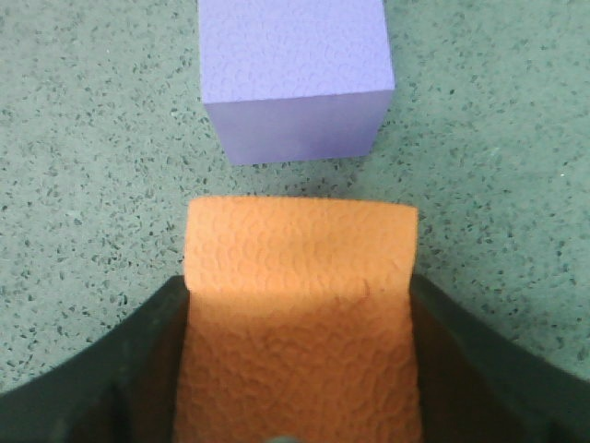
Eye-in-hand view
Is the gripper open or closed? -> It is partly open, with a finger on each side of the orange block.
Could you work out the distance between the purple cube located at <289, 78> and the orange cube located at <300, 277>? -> about 0.07 metres
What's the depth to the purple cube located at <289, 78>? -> about 0.14 metres
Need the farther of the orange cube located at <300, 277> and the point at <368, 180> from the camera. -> the point at <368, 180>
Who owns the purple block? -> Can't tell from the photo.
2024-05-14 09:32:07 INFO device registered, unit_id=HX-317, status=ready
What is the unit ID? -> HX-317
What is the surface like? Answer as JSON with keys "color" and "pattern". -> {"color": "grayish green", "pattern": "dark speckles"}
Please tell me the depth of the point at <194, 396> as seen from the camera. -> about 0.10 metres
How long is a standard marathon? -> About 42.2 km
